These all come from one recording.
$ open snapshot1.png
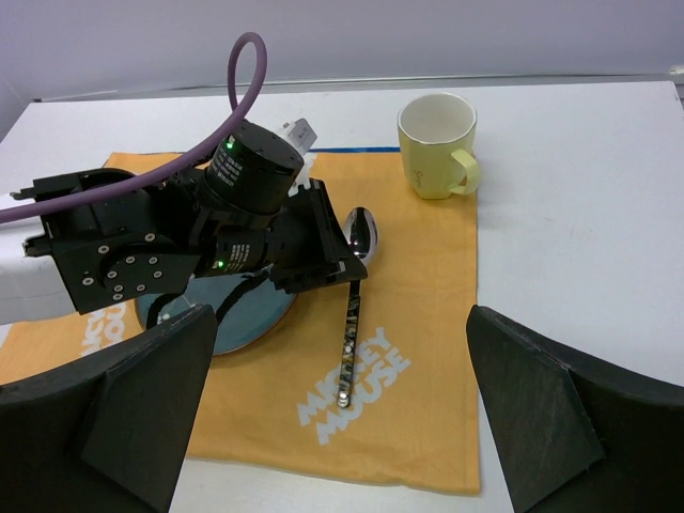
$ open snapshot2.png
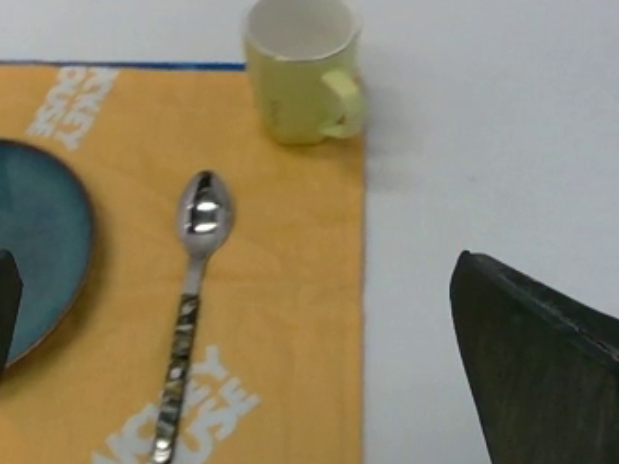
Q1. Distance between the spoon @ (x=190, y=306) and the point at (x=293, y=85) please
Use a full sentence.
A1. The spoon @ (x=190, y=306) and the point at (x=293, y=85) sit about 17.1 cm from each other.

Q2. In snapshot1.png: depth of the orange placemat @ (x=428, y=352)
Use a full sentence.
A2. The orange placemat @ (x=428, y=352) is at a depth of 43.0 cm.

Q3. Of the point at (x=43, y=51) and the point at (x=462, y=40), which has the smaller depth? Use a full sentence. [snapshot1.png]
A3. In the comparison between the point at (x=43, y=51) and the point at (x=462, y=40), the closer to the camera is the point at (x=462, y=40).

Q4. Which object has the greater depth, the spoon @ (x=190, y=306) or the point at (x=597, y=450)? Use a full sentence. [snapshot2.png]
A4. Of the spoon @ (x=190, y=306) and the point at (x=597, y=450), the one with the larger depth is the spoon @ (x=190, y=306).

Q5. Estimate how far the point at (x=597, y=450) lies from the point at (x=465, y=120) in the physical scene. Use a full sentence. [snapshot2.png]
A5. The straight-line distance between the point at (x=465, y=120) and the point at (x=597, y=450) is 53.0 cm.

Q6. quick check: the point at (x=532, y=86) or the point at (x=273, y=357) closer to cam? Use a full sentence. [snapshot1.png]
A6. Between the point at (x=532, y=86) and the point at (x=273, y=357), the one closer to the camera is the point at (x=273, y=357).

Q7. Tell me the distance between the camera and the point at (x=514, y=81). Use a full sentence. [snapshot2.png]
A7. The distance from the camera to the point at (x=514, y=81) is 62.7 cm.

